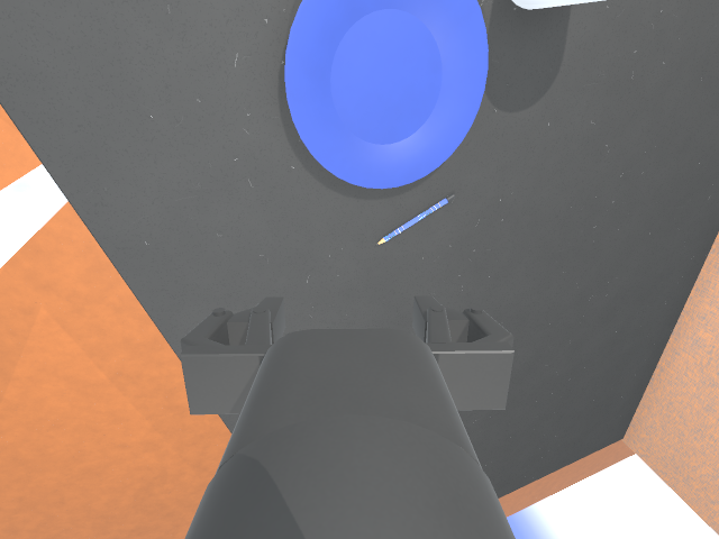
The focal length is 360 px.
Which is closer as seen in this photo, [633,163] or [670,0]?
[670,0]

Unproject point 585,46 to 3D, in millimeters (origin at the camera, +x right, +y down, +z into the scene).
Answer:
(259, -255, 407)

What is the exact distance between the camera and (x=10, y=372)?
1290 millimetres

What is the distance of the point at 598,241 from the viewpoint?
1.937 feet

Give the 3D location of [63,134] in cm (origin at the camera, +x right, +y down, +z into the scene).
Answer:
(-25.0, -11.4, 30.0)

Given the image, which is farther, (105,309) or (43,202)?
(105,309)

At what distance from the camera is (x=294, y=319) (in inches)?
18.74

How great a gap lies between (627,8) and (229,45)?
1.427 ft

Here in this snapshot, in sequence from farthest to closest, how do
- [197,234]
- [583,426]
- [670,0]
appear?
[583,426]
[670,0]
[197,234]

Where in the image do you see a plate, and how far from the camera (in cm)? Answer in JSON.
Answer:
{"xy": [385, 84], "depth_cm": 35.7}

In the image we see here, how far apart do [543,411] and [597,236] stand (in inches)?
18.67

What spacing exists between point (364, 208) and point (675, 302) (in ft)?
2.571

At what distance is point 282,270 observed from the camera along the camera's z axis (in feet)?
1.417

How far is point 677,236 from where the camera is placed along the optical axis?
0.653 meters

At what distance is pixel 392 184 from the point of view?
0.400 metres

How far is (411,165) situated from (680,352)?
885mm

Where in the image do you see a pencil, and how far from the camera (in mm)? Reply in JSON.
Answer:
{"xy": [417, 218], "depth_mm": 448}

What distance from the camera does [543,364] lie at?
73.5cm

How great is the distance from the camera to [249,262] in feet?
1.356
